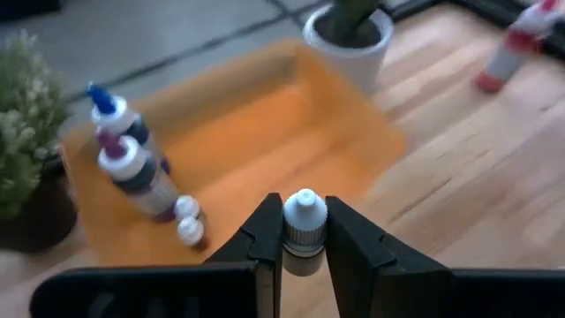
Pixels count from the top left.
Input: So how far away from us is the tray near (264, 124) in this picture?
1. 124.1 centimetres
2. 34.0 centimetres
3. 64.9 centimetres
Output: 2
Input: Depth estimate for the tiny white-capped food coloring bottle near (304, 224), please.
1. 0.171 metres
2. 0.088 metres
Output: 2
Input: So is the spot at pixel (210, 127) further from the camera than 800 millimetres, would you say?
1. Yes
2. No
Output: 2
